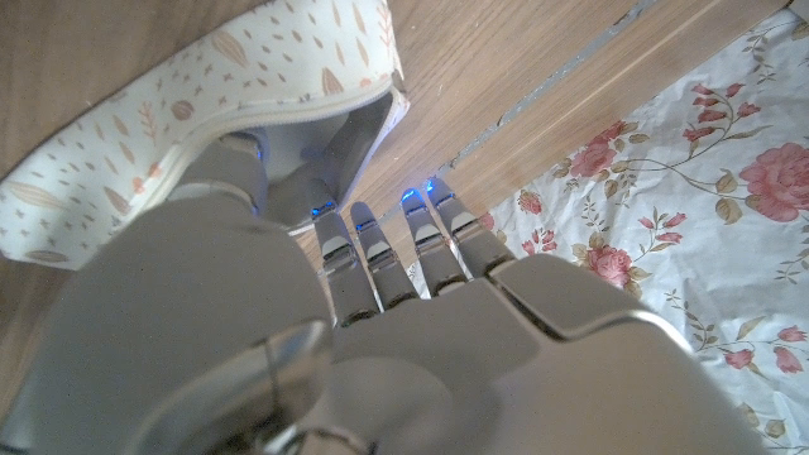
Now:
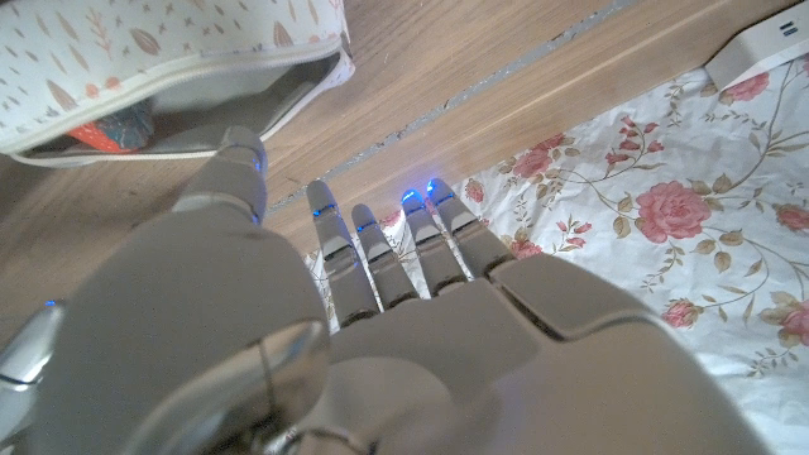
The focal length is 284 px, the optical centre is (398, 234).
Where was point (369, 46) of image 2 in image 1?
[423, 82]
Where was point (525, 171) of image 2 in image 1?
[585, 169]
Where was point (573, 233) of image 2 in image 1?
[663, 228]
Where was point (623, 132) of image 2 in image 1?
[699, 102]
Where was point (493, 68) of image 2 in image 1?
[550, 71]
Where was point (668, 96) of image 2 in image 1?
[747, 50]
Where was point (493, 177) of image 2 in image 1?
[548, 184]
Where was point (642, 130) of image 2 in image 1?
[724, 95]
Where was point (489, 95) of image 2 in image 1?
[544, 100]
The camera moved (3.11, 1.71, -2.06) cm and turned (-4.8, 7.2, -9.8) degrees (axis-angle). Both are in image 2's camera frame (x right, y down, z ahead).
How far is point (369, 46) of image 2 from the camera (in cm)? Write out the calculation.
In image 1: (423, 82)
Lens distortion: small, but non-square pixels can throw off triangulation
Depth ≈ 20.2 cm
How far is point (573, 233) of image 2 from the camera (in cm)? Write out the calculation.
In image 1: (663, 228)
Lens distortion: small
Corrected for the turn = (663, 228) rotated by (4.8, -7.2, 9.8) degrees = (602, 244)
Disparity in x = 602 - 573 = 29 px
Pixels from centre = 602 - 398 = 204 px
Depth = (focal length × move right - pixels from centre × move ahead) / disparity = (284 × 3.11 - 204 × (-2.06)) / 29 = (883.24 - (-420.24)) / 29 = 1303.48 / 29 = 44.9 cm
